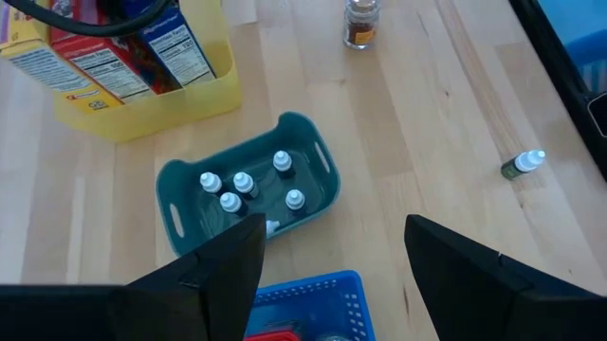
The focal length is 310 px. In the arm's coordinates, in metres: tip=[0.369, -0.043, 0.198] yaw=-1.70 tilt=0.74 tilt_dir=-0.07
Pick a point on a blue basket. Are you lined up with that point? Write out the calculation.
Blue basket: pixel (321, 299)
Where the gripper would land if it went straight down: (329, 272)
Error right in the picture ≈ -0.009 m
Error up in the picture ≈ -0.024 m
Picture right, in the arm's axes = (cos(yaw), sin(yaw)) = (cos(-1.70), sin(-1.70)) = (-0.129, -0.992)
Picture up, in the arm's axes = (-sin(yaw), cos(yaw)) = (0.992, -0.129)
Move = error right × picture right + error up × picture up = -0.009 × (-0.129, -0.992) + (-0.024) × (0.992, -0.129) = (-0.023, 0.012) m
Target = tip + move = (0.369, -0.043) + (-0.023, 0.012) = (0.346, -0.031) m
Length of the move = √((-0.023)² + 0.012²) = 0.026 m
Lined up (within 0.02 m)? 0.026 ≥ 0.02, so no
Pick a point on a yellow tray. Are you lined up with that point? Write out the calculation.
Yellow tray: pixel (163, 112)
Where the gripper would land if it went straight down: (329, 272)
Error right in the picture ≈ -0.172 m
Error up in the picture ≈ 0.162 m
Picture right, in the arm's axes = (cos(yaw), sin(yaw)) = (cos(-1.70), sin(-1.70)) = (-0.129, -0.992)
Picture up, in the arm's axes = (-sin(yaw), cos(yaw)) = (0.992, -0.129)
Move = error right × picture right + error up × picture up = -0.172 × (-0.129, -0.992) + 0.162 × (0.992, -0.129) = (0.183, 0.150) m
Target = tip + move = (0.369, -0.043) + (0.183, 0.150) = (0.552, 0.107) m
Length of the move = √(0.183² + 0.150²) = 0.237 m
Lined up (within 0.02 m)? 0.237 ≥ 0.02, so no
